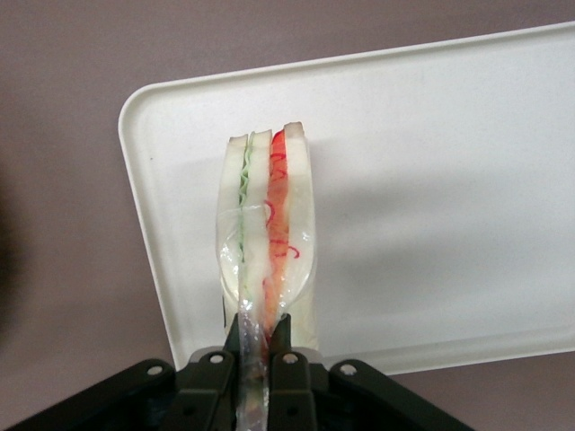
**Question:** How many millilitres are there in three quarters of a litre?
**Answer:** There are 750 millilitres in three quarters of a litre.

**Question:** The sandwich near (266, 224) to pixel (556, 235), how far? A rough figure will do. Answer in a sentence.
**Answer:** I get 269 millimetres.

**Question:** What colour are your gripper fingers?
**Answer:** My gripper fingers are black.

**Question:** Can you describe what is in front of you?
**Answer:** A black gripper is at the clear wrapper of a packaged sandwich, over a pale tray on a brownish-grey surface.

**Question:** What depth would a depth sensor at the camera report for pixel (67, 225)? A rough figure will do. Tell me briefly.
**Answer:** Somewhere near 289 millimetres.

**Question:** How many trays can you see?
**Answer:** I can see one tray.

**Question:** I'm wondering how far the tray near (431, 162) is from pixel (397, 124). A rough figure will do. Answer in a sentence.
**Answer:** That's roughly 41 millimetres.

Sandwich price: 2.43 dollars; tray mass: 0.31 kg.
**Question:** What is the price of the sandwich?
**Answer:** The sandwich costs 2.43 dollars.

